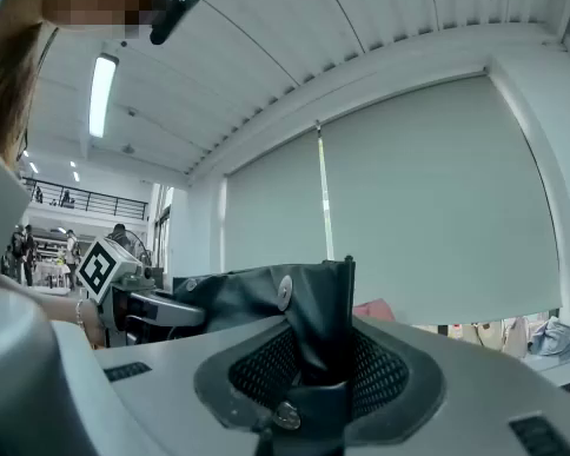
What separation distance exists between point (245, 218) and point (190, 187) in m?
1.788

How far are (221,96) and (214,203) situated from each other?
4.737 ft

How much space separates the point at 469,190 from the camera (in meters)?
0.796

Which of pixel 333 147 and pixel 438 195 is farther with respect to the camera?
pixel 333 147

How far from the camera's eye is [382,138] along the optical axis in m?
1.259

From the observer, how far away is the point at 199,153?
269.8 cm

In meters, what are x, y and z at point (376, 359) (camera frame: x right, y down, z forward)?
(0.039, 0.061, 0.063)

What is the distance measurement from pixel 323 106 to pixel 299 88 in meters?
0.354

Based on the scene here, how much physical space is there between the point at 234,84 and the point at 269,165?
985 mm

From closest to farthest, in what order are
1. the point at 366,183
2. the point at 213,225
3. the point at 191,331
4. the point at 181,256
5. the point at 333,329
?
1. the point at 333,329
2. the point at 191,331
3. the point at 366,183
4. the point at 213,225
5. the point at 181,256

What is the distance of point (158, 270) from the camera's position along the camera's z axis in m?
2.983

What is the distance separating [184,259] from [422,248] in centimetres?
346.7

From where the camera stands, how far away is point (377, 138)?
1.286 metres

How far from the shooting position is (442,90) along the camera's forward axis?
2.960 feet

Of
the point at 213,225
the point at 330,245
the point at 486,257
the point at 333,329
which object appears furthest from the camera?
the point at 213,225

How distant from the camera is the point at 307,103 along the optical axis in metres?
1.586

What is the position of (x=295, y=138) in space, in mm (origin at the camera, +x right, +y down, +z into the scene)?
(88, -1027, 1920)

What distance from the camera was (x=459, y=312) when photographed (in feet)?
2.475

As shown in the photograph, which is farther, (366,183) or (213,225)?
(213,225)

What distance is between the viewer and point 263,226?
6.775ft

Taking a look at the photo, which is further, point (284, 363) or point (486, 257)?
point (486, 257)

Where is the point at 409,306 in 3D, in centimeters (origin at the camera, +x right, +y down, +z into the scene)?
(85.0, 57.1, 99.6)

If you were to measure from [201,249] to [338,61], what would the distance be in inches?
112.69
